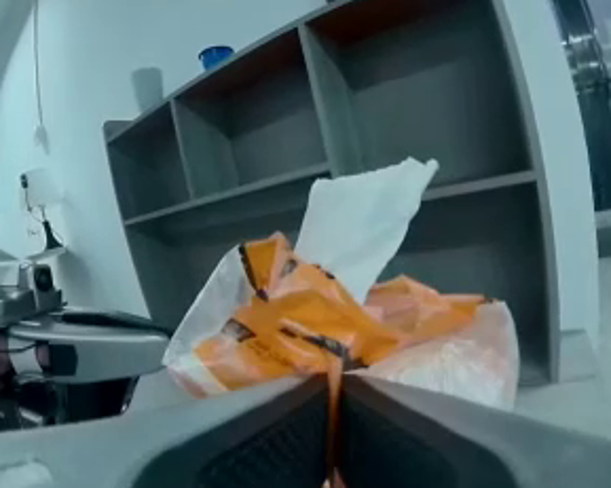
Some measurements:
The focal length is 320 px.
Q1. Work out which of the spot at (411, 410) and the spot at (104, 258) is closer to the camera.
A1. The nearer one is the spot at (411, 410).

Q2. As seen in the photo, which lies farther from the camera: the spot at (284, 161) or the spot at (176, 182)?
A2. It would be the spot at (176, 182).

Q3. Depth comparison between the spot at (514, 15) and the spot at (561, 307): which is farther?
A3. The spot at (561, 307) lies farther out.

